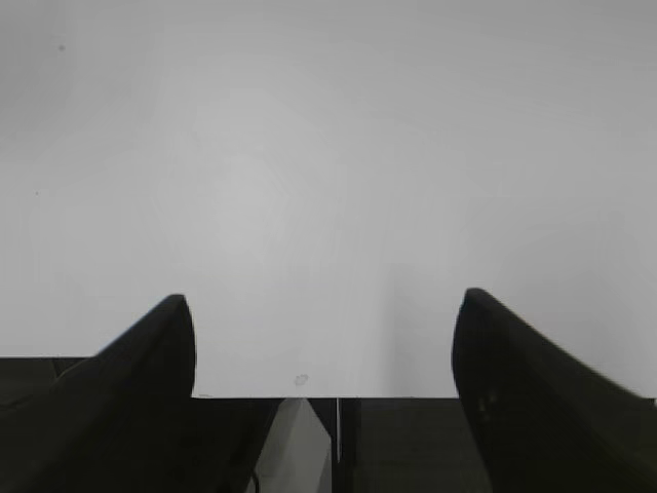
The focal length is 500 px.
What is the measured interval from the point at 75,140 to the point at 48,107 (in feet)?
0.087

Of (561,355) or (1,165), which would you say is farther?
(1,165)

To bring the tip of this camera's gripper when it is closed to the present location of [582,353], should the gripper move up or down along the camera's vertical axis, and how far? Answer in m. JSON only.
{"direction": "down", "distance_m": 0.044}

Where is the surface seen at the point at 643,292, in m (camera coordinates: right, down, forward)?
(0.173, 0.036, 0.281)

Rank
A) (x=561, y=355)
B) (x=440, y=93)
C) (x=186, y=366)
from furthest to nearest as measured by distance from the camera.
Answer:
1. (x=440, y=93)
2. (x=186, y=366)
3. (x=561, y=355)

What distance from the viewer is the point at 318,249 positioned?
0.968ft

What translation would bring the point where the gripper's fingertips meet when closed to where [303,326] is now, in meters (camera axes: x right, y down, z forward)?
(-0.015, 0.032, 0.173)

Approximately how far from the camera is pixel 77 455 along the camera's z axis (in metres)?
0.066

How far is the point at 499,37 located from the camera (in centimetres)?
29.1

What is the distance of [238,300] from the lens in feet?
0.975

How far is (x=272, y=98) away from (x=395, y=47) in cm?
7.8

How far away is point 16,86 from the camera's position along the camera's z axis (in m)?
0.311

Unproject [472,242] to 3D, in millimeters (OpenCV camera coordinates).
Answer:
(81, 9, 289)

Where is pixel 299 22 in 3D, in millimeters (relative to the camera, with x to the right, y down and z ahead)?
(-19, -122, 299)

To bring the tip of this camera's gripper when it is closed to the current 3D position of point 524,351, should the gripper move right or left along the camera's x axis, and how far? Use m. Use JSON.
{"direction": "right", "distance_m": 0.036}

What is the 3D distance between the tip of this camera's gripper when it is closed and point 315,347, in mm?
177

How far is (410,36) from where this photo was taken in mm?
295

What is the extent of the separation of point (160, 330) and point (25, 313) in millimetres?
258

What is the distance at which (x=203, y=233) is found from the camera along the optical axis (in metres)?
0.300

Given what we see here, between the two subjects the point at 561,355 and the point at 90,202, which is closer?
the point at 561,355

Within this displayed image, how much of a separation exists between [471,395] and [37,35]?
328mm

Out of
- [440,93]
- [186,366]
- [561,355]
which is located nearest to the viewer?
[561,355]

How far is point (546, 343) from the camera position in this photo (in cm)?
9.4

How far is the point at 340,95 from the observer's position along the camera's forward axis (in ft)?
0.974

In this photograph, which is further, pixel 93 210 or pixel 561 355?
pixel 93 210

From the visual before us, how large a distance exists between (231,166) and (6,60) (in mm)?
155

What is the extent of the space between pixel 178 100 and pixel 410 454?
0.879 meters
